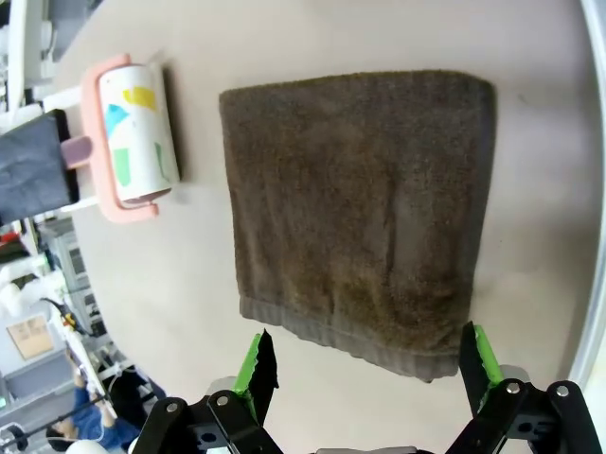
1. Checking: how far is the point at <467, 184> from my camera right now?
Close to 13.3 cm.
2. Checking: how far is the point at <567, 184> from my camera right now?
Close to 10.9 cm.
3. Checking: how far is the point at <62, 290> from my camera right now?
Close to 160.4 cm.
4. Checking: how far is the point at <197, 95> from my camera right now?
Close to 23.5 cm.
5. Checking: how far is the point at <114, 33> from my camera right now?
Close to 29.7 cm.
